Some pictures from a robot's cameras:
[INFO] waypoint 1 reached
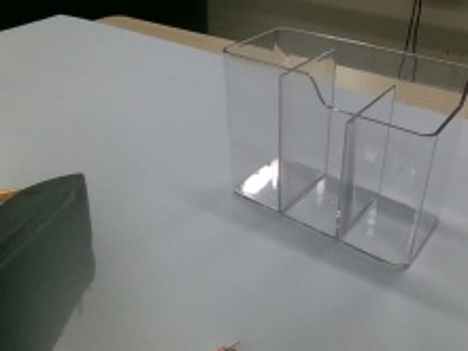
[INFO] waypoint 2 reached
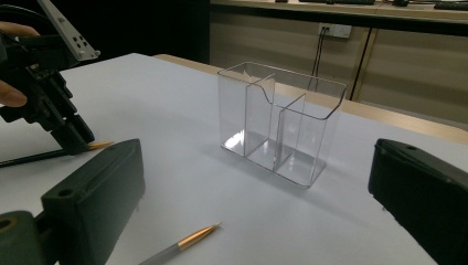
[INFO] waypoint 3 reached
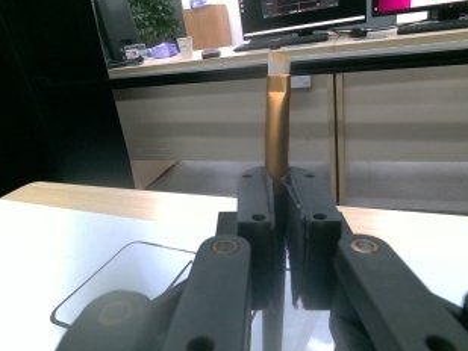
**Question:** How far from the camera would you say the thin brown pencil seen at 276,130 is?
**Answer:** 0.101 m

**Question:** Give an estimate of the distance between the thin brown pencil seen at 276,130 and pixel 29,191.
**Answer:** 0.654 m

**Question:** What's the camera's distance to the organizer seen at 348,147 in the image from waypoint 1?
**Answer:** 0.231 m

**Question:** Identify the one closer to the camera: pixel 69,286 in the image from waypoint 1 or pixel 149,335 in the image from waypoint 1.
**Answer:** Pixel 69,286 in the image from waypoint 1

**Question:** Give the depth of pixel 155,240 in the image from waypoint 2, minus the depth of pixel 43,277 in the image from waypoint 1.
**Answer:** 0.131 m

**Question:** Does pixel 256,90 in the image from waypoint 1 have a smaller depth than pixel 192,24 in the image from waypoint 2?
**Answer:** Yes

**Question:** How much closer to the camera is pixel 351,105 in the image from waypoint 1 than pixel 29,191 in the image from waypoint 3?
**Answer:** 0.334 m

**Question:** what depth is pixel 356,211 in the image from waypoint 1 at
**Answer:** 0.252 m

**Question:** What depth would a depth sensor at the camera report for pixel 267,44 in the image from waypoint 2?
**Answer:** 1.634 m

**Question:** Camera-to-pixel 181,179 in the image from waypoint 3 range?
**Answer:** 2.071 m

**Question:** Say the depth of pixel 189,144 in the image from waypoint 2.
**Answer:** 0.325 m

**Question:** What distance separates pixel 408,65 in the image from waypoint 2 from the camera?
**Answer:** 1.232 m

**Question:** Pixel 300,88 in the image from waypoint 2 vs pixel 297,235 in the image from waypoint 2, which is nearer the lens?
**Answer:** Pixel 297,235 in the image from waypoint 2

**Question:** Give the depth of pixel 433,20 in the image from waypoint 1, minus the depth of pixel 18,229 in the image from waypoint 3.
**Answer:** 0.947 m

